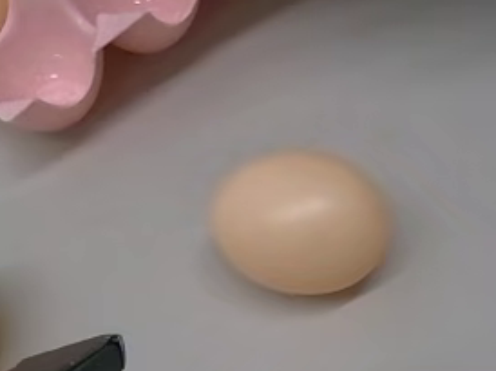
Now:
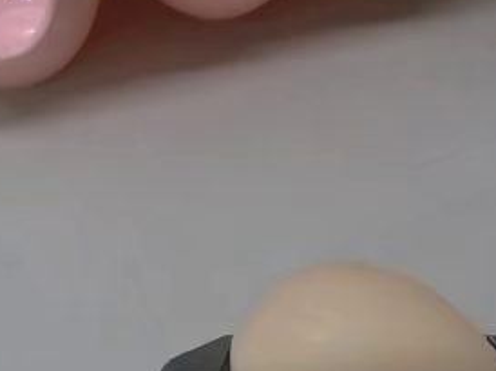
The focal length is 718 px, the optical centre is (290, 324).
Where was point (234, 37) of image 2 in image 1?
[172, 57]
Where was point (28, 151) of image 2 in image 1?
[95, 154]
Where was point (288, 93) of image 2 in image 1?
[218, 75]
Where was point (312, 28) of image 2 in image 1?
[212, 37]
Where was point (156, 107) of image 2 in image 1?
[151, 108]
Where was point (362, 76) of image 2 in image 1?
[253, 53]
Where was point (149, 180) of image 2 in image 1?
[169, 143]
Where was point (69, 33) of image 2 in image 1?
[97, 82]
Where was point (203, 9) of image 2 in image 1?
[156, 47]
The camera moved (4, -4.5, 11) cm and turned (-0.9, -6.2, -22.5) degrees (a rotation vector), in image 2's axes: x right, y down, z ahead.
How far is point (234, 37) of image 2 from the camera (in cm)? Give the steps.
Same point in image 1: (172, 57)
Lens distortion: small
With the camera's turn undone = (172, 57) rotated by (0.9, 6.2, 22.5) degrees = (361, 36)
Shift in x = 361 − 234 = 127 px
Pixels from centre = 361 − 290 = 71 px
Depth = (focal length × move right − pixels from centre × move ahead) / shift = (718 × 4 − 71 × 11) / 127 = (2872 − 781) / 127 = 2091 / 127 = 16.5 cm
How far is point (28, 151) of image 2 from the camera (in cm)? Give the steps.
Same point in image 1: (95, 154)
Lens distortion: small
With the camera's turn undone = (95, 154) rotated by (0.9, 6.2, 22.5) degrees = (254, 99)
Shift in x = 254 − 28 = 226 px
Pixels from centre = 254 − 290 = -36 px
Depth = (focal length × move right − pixels from centre × move ahead) / shift = (718 × 4 − (-36) × 11) / 226 = (2872 − (-396)) / 226 = 3268 / 226 = 14.5 cm
